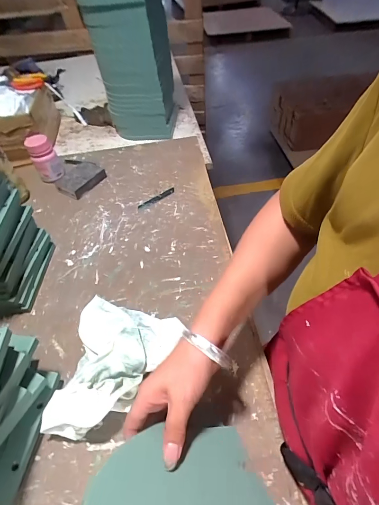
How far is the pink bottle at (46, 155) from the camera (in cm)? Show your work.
Endpoints: (31, 135), (57, 180)
Actual span ≈ 12.1 cm
Span in pixels = √((57 - 31)² + (180 - 135)²) = 52 px
Focal length ≈ 300 px
Depth = focal length × actual span / span in pixels = 300 × 12.1 / 52 = 69.8 cm
